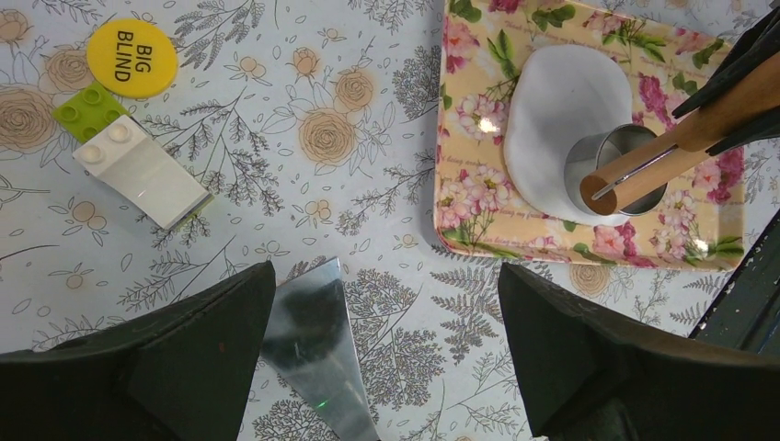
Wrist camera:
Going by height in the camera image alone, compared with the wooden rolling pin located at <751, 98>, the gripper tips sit lower.
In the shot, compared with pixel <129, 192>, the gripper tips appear lower.
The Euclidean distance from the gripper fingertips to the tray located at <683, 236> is 331 mm.
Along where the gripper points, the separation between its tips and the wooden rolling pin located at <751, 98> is 94 mm.
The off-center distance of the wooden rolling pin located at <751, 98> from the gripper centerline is 183 mm to the right.
